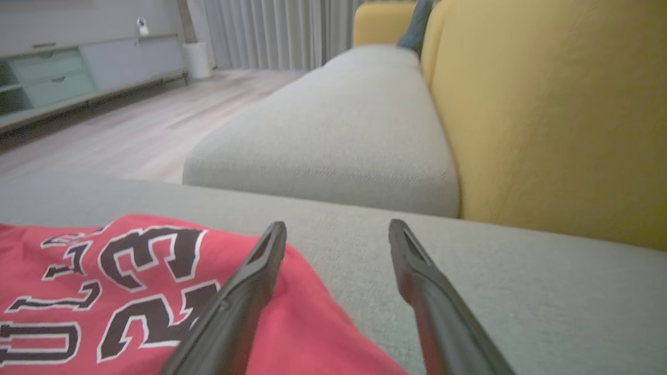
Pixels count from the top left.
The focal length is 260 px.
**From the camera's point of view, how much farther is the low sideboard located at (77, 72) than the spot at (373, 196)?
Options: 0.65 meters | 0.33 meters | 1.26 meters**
1.26 meters

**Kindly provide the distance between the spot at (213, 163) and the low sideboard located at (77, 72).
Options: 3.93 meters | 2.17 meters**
2.17 meters

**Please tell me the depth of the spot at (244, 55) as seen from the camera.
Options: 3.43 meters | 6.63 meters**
3.43 meters

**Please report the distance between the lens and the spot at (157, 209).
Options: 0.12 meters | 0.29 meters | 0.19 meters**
0.29 meters

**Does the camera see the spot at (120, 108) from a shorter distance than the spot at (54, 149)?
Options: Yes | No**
No

